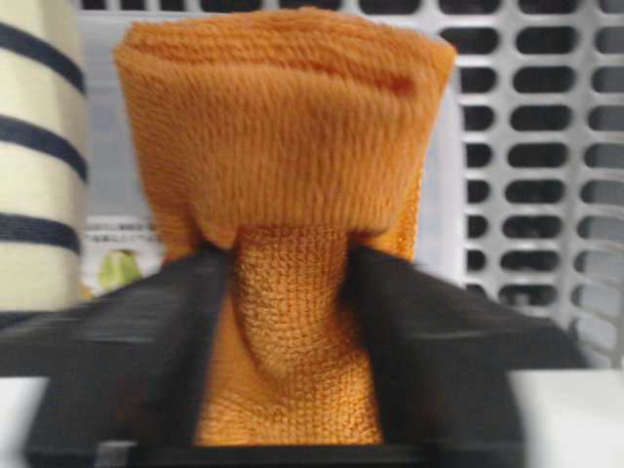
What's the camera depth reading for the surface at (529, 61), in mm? about 215 millimeters
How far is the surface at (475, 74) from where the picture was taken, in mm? about 218 millimeters
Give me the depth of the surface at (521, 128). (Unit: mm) about 224 millimeters
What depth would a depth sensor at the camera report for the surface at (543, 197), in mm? about 234 millimeters
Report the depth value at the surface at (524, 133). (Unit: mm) about 223 millimeters
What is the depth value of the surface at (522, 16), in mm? about 211 millimeters
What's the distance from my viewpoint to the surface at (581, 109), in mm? about 220 millimeters
